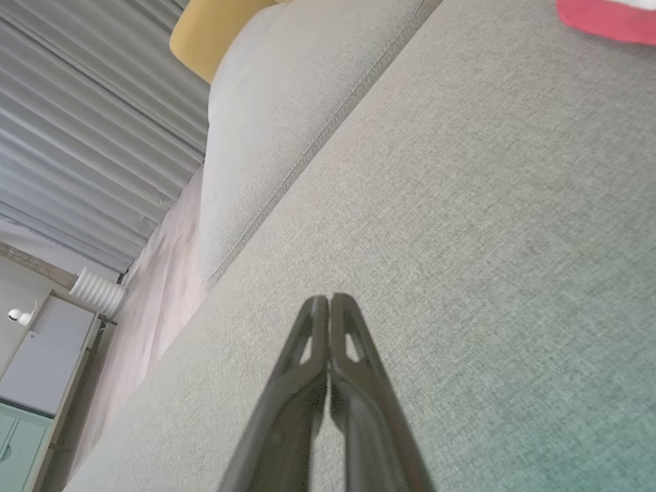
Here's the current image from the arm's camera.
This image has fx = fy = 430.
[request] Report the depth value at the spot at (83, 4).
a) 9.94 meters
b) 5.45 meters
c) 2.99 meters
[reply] c
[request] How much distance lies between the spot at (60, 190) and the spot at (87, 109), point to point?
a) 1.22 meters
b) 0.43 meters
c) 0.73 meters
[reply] c
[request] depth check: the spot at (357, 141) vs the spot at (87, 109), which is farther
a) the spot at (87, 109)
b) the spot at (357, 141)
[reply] a
